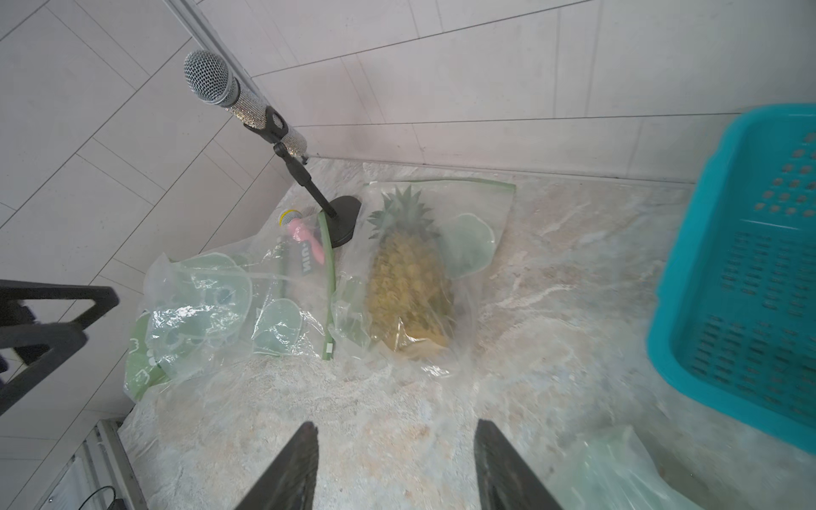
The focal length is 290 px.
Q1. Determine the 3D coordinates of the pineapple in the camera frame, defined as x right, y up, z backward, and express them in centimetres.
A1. (1.5, -3.6, -30.9)

